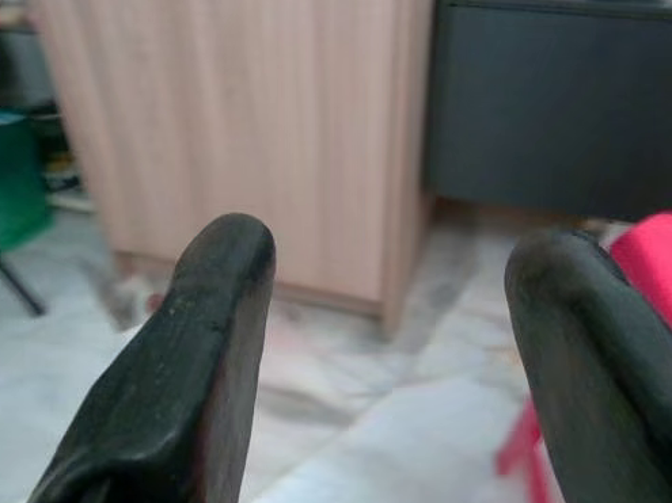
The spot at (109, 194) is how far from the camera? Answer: 98.2 cm
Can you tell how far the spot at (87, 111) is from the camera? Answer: 89.1 cm
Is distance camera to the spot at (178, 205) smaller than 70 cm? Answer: nope
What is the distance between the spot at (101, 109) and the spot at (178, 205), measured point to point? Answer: 19.6 cm
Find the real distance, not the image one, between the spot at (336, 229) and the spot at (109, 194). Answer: 42.7 cm
